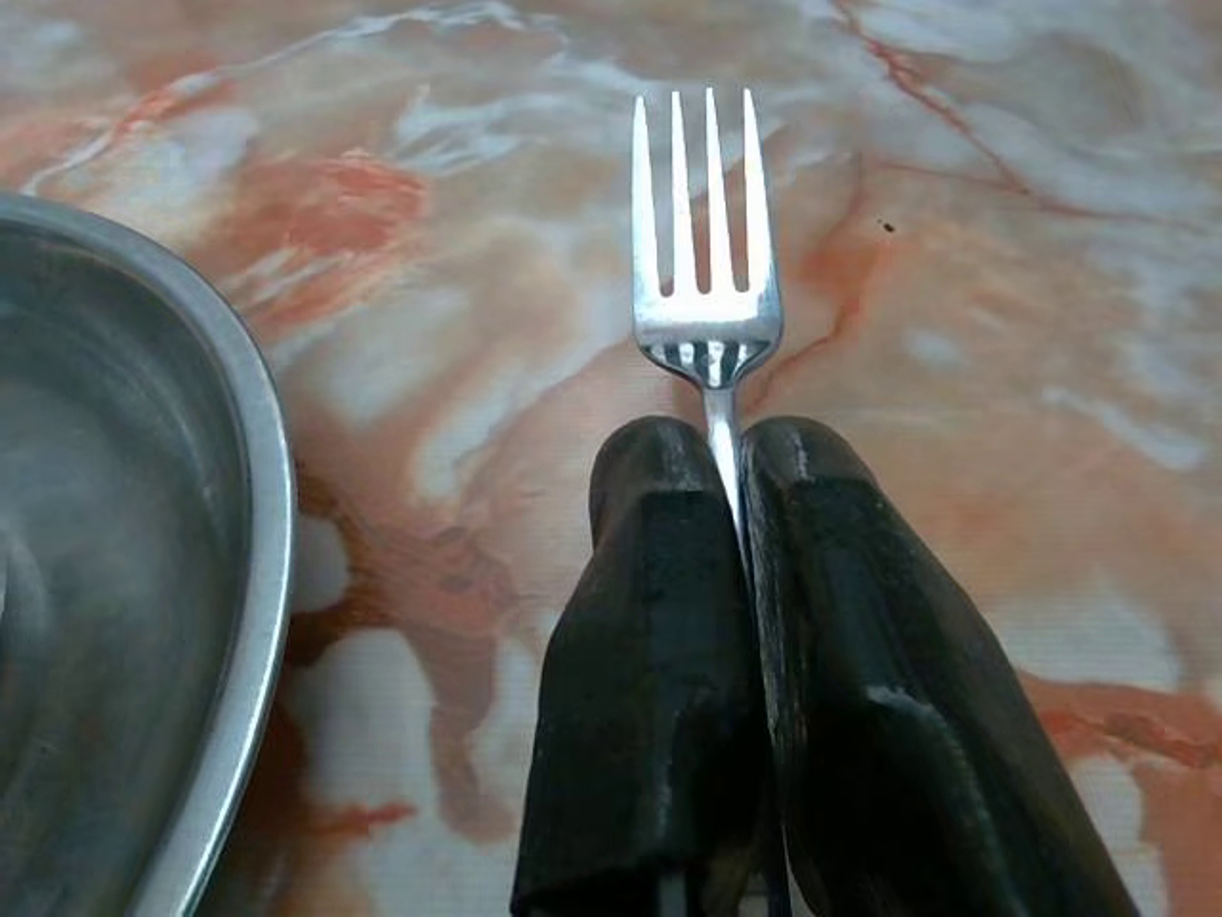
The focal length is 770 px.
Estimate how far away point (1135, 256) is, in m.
0.191
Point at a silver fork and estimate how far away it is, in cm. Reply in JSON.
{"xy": [711, 335], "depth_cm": 12.8}
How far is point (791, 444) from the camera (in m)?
0.084
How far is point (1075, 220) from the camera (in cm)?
19.9
